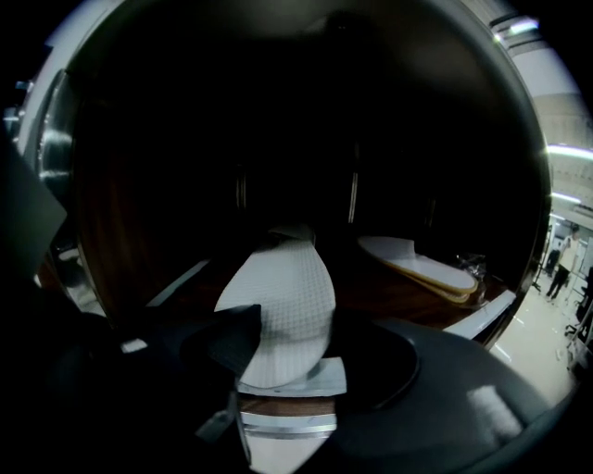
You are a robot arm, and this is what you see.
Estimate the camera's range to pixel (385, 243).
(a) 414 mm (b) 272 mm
b

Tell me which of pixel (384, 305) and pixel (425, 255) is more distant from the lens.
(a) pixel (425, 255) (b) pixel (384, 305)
a

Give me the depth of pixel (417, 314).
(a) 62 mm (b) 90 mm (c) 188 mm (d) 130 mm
d

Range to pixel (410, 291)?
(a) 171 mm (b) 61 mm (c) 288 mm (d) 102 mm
a

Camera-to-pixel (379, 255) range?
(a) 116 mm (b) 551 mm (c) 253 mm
c

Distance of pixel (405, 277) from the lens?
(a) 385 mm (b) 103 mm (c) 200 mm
c

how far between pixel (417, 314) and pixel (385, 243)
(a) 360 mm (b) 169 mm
b

